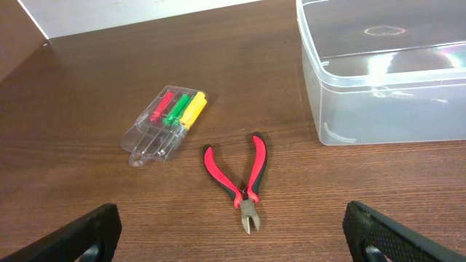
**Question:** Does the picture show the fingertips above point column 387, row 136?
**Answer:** Nope

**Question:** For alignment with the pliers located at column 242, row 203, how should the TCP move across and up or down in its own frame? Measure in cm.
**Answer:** Right 0.9 centimetres; down 8.5 centimetres

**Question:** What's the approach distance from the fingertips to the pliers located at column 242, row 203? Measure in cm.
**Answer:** 9.8 centimetres

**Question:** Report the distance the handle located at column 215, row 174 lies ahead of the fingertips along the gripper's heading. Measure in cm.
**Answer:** 12.9 centimetres

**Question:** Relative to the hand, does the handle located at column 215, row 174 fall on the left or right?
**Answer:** Left

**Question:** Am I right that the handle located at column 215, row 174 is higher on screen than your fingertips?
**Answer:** Yep

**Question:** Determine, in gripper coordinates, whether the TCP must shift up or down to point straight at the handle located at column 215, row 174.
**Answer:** Down

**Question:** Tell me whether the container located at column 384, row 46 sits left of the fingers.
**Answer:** Nope

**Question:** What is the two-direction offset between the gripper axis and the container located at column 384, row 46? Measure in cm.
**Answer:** Right 20.8 centimetres; up 3.5 centimetres

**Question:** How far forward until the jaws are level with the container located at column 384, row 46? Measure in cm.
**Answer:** 27.2 centimetres

